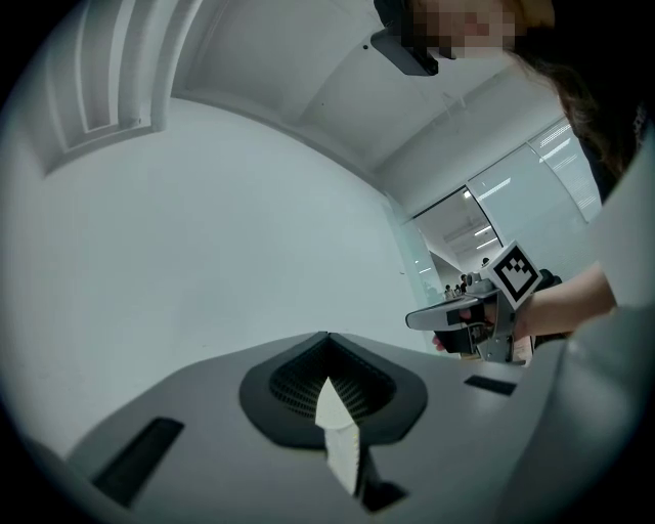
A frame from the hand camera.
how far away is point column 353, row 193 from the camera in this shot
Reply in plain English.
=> The distance from the camera to point column 353, row 193 is 1226 millimeters.
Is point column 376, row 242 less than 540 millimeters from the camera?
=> no
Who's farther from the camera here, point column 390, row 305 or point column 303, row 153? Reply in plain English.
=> For point column 390, row 305 versus point column 303, row 153, the deeper object is point column 303, row 153.
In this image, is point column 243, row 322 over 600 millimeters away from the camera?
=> no
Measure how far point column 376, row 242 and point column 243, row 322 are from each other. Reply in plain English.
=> Point column 376, row 242 and point column 243, row 322 are 984 millimeters apart.
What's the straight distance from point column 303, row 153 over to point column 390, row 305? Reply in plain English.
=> The straight-line distance between point column 303, row 153 and point column 390, row 305 is 1274 millimeters.
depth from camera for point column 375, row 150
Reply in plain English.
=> Looking through the camera, point column 375, row 150 is about 2077 millimeters away.
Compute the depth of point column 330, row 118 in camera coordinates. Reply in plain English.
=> Point column 330, row 118 is at a depth of 1615 millimeters.
